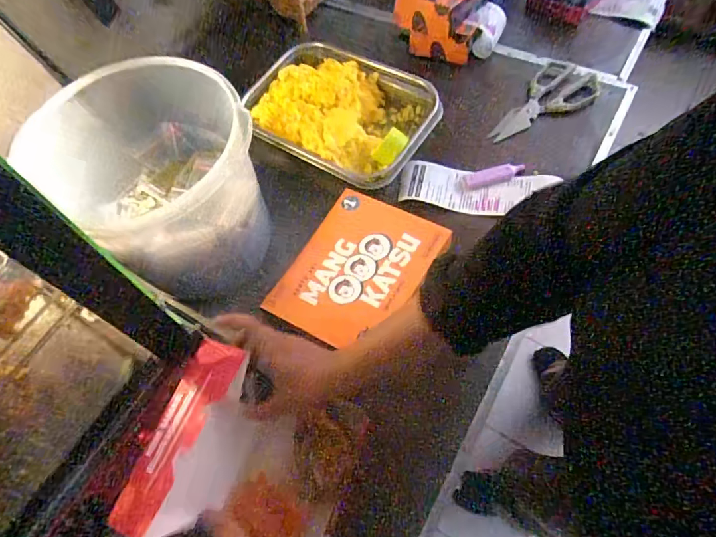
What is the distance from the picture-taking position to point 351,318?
0.554 meters

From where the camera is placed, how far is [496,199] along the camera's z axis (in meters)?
0.669

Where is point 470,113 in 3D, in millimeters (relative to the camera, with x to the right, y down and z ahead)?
(188, -258, 754)

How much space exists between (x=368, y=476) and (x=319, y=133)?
1.574 ft

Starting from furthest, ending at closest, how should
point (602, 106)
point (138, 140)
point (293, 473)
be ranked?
point (602, 106), point (138, 140), point (293, 473)

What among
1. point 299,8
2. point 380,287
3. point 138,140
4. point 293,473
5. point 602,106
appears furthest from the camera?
point 299,8

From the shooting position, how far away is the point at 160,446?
41.2 cm

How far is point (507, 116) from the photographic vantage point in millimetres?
731

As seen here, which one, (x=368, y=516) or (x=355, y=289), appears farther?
(x=355, y=289)

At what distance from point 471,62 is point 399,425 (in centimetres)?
63.6

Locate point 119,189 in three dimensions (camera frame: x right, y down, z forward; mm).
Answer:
(-348, -115, 660)

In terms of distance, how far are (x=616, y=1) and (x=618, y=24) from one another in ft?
0.156

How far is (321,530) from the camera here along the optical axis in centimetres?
46.0

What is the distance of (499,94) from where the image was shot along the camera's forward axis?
753mm

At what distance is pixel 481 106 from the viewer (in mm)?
750

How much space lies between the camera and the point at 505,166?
688 mm

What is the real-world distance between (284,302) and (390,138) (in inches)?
11.48

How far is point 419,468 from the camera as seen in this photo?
0.500 metres

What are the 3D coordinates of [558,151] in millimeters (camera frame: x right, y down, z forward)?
(320, -186, 719)

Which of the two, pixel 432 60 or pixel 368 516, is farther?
pixel 432 60

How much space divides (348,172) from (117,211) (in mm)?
331

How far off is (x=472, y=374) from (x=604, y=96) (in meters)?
0.537

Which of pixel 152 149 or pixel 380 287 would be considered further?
pixel 152 149
